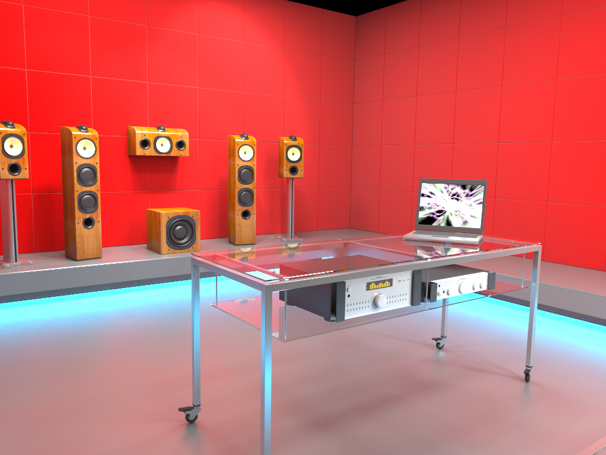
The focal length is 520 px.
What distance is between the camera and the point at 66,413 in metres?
2.18

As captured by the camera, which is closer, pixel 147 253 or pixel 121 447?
pixel 121 447

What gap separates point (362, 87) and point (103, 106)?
9.64ft

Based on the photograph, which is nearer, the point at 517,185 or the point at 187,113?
the point at 517,185

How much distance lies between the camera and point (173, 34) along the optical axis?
491 cm

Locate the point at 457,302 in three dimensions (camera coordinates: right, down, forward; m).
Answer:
(0.65, 0.31, 2.19)

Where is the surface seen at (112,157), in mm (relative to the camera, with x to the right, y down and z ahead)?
(-1712, -624, 4707)

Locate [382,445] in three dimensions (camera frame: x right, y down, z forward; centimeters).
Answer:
(30, 82, 197)

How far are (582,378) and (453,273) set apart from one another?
96 cm

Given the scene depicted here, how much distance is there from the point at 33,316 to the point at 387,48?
438 centimetres

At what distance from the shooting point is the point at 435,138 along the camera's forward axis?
5.31 m

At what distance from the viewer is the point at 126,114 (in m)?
4.74

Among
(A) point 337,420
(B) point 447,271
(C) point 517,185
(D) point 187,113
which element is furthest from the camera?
(D) point 187,113

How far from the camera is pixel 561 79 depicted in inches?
167

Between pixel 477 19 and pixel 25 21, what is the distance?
12.8ft

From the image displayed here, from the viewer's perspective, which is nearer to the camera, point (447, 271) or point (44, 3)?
point (447, 271)

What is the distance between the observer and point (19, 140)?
379cm

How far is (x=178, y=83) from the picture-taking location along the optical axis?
4987 mm

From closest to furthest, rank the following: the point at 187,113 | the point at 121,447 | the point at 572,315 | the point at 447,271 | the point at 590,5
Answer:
the point at 121,447, the point at 447,271, the point at 572,315, the point at 590,5, the point at 187,113

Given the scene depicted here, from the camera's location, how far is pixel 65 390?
2394 mm

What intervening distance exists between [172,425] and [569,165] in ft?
12.0

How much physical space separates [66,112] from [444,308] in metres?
3.48

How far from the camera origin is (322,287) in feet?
6.19
